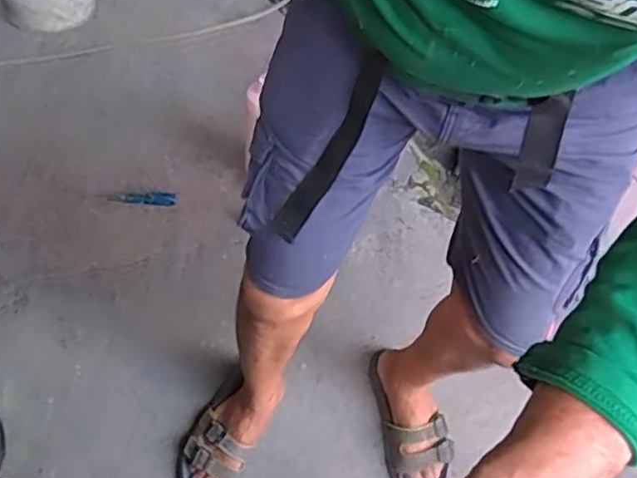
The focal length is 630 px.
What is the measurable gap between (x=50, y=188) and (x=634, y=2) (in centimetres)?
124.4

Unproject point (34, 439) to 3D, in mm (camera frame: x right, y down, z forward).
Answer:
(-489, 342, 1031)

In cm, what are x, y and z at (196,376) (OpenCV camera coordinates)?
(-23.1, 25.4, 115.2)

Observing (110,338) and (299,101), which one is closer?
(299,101)

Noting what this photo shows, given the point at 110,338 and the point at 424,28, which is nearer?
the point at 424,28

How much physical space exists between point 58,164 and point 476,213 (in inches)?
39.23

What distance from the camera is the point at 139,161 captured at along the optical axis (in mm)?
1359

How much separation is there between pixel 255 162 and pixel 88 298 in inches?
25.35

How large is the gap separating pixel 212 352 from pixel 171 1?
1.047 meters

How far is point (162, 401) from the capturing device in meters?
1.117

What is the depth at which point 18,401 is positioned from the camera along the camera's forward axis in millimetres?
1053

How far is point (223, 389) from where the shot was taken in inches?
44.45

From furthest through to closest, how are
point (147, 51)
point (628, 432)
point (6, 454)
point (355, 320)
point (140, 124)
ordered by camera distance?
point (147, 51)
point (140, 124)
point (355, 320)
point (6, 454)
point (628, 432)

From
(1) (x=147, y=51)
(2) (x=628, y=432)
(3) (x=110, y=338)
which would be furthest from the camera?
(1) (x=147, y=51)

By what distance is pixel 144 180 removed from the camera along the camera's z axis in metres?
1.333

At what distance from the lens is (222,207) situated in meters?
1.308

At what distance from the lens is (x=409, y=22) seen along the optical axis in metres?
0.428

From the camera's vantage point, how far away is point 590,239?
27.01 inches

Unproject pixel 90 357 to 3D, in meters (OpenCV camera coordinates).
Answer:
(-0.420, 0.215, 1.111)

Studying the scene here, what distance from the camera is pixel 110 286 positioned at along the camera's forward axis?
1.184 m

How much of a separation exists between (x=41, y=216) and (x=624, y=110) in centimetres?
106.7

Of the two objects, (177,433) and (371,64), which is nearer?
(371,64)

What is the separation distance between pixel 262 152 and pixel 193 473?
25.60 inches
